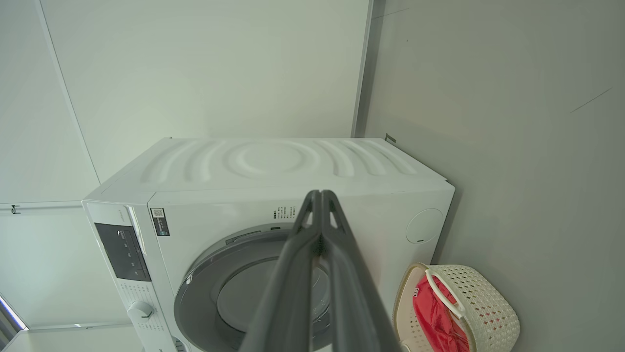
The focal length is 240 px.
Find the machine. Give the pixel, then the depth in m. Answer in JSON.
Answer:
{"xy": [273, 166], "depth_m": 0.516}

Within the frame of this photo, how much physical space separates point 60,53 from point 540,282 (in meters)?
1.32

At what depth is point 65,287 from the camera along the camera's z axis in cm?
101.8

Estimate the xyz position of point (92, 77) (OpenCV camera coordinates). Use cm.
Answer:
(-69.6, -31.2, 74.3)

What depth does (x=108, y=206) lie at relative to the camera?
381 mm

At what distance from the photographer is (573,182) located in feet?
1.14

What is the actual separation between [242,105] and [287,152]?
410 mm

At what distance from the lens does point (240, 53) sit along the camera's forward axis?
2.700 feet

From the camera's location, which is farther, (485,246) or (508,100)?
(485,246)

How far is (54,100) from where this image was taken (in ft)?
2.41

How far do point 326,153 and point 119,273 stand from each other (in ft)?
1.61

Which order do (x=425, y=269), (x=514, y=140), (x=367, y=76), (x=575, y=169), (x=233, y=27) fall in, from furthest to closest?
(x=367, y=76), (x=233, y=27), (x=425, y=269), (x=514, y=140), (x=575, y=169)

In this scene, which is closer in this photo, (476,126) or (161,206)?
(161,206)

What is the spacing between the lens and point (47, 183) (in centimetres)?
83.4

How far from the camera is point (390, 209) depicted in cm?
52.0

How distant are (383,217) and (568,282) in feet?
1.01

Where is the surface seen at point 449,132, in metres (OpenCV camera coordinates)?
(0.339, -0.104, 0.581)

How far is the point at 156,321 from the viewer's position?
1.664ft
